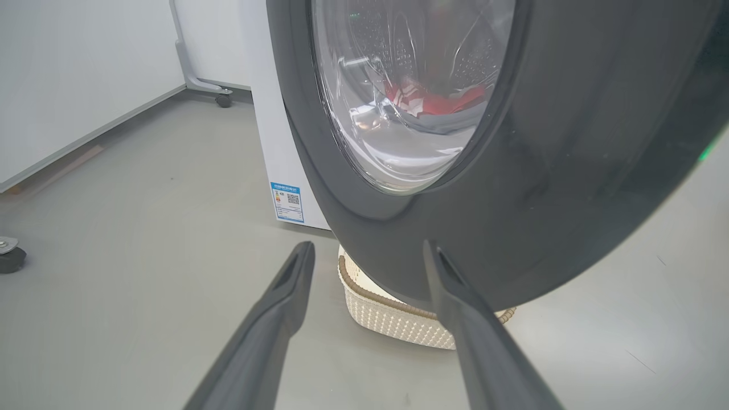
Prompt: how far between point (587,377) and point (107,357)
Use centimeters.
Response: 74.5 cm

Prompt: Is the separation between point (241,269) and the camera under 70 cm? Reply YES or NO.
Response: YES

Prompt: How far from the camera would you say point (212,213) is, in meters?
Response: 0.638 m

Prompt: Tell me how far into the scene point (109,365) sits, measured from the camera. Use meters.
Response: 0.401 m

